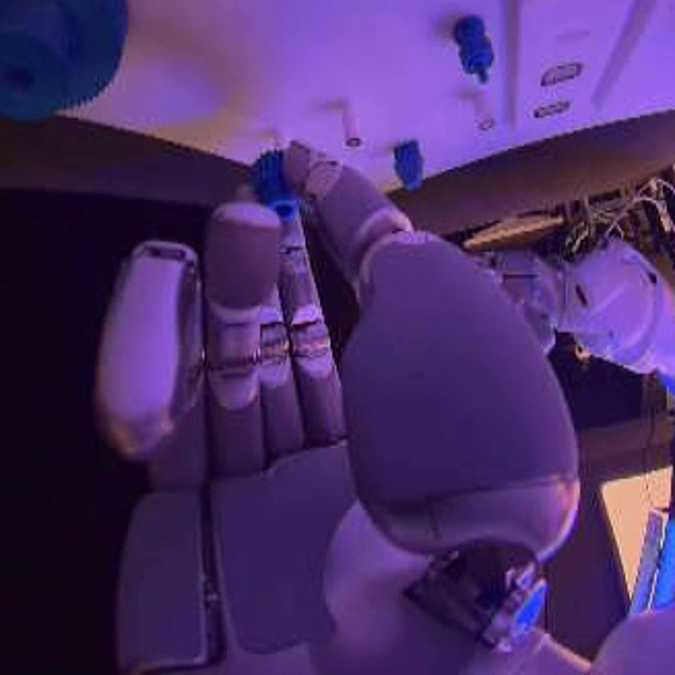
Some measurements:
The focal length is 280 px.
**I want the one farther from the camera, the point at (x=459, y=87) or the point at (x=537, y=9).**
point at (x=459, y=87)

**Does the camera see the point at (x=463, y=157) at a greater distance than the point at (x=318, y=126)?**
Yes.

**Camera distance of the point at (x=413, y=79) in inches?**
4.1

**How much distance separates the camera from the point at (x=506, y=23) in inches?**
2.6

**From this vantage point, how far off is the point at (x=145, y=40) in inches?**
2.2

